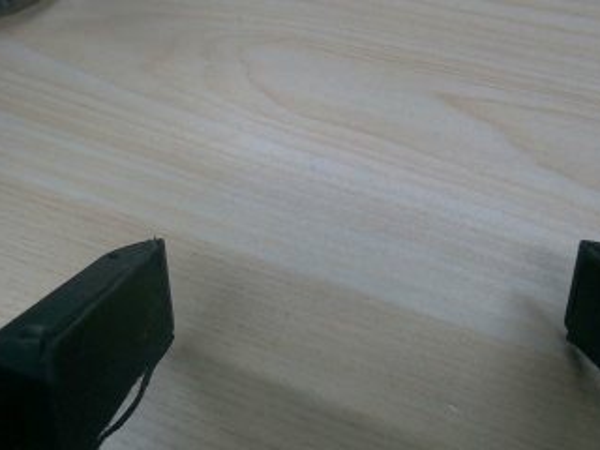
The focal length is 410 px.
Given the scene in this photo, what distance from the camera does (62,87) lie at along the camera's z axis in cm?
14.5

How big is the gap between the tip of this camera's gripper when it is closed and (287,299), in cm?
2.4

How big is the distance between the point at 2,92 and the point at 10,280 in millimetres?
71

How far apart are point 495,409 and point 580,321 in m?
0.028

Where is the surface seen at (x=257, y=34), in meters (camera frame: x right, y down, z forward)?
(-0.015, -0.069, 0.148)

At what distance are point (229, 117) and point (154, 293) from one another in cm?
7.2

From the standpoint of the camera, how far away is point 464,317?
0.099 metres

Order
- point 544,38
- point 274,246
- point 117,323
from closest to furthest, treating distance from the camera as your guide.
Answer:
point 117,323 < point 274,246 < point 544,38

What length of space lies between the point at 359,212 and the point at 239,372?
0.171ft

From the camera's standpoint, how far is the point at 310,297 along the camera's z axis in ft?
0.344

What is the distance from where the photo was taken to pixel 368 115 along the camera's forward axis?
0.128 metres

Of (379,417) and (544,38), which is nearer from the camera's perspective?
(379,417)

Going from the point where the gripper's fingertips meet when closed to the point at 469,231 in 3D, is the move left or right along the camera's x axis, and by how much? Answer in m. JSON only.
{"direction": "right", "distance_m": 0.029}

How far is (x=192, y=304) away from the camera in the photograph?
4.20 inches

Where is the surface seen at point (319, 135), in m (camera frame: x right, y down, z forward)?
(0.006, -0.028, 0.127)

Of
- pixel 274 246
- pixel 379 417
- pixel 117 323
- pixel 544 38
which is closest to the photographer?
pixel 117 323

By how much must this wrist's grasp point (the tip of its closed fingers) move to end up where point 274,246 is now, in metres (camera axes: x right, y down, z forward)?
(-0.024, -0.003, 0.000)

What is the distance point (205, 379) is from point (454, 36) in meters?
0.136

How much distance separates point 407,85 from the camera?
0.434ft

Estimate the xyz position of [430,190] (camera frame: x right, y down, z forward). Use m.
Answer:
(0.038, -0.010, 0.115)

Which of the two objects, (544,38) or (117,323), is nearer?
(117,323)

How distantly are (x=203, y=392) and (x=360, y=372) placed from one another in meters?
0.037

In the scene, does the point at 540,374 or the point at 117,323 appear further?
the point at 540,374

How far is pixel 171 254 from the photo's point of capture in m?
0.114

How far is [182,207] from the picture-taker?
4.71 inches

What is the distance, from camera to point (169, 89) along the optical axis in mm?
140

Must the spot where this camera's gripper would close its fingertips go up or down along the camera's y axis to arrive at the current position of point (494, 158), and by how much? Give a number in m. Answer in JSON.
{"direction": "up", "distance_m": 0.029}
